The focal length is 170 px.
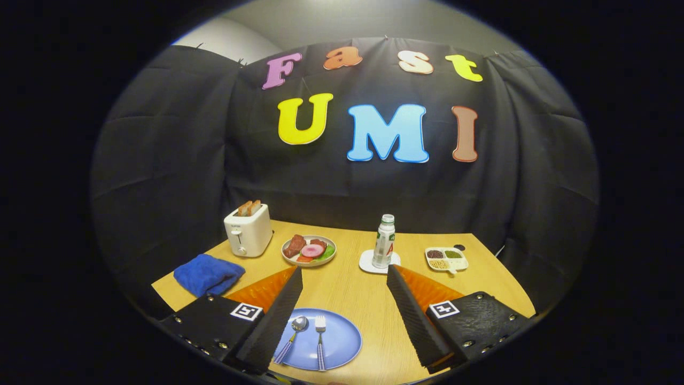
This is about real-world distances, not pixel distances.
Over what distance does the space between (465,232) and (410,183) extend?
0.422 m

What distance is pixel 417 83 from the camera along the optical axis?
0.574 metres

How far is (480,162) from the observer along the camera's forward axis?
61.4cm

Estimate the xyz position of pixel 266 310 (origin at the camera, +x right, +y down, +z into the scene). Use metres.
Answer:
(-0.044, 0.071, 0.070)

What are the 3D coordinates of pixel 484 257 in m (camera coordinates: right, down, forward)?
(0.566, 0.272, 0.512)

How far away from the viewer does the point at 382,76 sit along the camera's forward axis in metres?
0.600

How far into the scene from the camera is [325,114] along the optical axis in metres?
0.712

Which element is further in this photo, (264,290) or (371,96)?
(371,96)

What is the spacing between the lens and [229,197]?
3.196 ft

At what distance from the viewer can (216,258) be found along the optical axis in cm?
50.5

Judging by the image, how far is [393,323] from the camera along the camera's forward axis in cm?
29.6

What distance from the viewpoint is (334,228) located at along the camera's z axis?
2.852 ft

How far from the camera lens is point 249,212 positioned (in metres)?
0.573

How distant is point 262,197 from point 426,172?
85.1 cm

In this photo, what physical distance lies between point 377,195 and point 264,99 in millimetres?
861

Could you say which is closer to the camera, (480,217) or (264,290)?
(264,290)

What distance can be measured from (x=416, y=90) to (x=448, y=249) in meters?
0.795

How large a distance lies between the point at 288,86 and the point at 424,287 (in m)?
1.029

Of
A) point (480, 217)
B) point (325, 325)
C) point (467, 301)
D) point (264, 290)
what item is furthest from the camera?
point (480, 217)

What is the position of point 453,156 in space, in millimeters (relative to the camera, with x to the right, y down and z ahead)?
(469, -214, 644)

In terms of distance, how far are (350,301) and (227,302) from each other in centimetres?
41.0

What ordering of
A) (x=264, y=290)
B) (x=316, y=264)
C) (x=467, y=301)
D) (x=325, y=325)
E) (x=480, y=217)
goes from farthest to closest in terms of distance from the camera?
(x=480, y=217) > (x=316, y=264) > (x=325, y=325) > (x=264, y=290) > (x=467, y=301)

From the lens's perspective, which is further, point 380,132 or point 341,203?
point 341,203
